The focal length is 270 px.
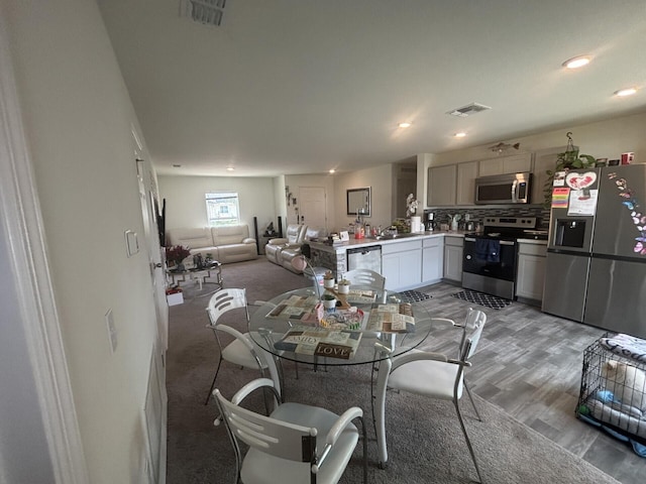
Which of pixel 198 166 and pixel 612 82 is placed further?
pixel 198 166

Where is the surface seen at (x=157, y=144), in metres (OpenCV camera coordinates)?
(-2.27, -1.34, 3.71)

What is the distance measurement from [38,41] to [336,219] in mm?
7926

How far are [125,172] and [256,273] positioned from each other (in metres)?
4.42

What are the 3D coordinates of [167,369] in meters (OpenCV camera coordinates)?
(-1.43, 1.17, 2.48)

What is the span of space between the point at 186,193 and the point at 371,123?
5914 mm

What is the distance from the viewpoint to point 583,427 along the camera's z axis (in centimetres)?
174

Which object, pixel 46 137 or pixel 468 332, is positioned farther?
pixel 468 332

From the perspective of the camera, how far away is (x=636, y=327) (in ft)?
8.93

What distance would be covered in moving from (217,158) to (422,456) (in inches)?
195

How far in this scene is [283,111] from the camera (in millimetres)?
2639

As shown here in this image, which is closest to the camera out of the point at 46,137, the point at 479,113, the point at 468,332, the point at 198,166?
the point at 46,137

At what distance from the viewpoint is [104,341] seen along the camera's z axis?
2.60ft

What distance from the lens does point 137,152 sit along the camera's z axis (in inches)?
92.4

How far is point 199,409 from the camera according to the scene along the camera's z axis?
1.98 metres

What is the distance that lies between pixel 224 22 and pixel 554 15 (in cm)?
169

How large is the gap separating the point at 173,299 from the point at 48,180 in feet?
13.5

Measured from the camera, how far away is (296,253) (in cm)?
578

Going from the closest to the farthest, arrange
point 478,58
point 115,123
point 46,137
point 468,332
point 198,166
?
point 46,137 → point 115,123 → point 478,58 → point 468,332 → point 198,166

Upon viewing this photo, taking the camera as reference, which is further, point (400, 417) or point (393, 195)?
point (393, 195)

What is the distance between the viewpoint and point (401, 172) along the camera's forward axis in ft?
20.7

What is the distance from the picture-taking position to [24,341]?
45 centimetres

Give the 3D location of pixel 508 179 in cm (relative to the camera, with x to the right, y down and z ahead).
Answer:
(269, -90, 393)
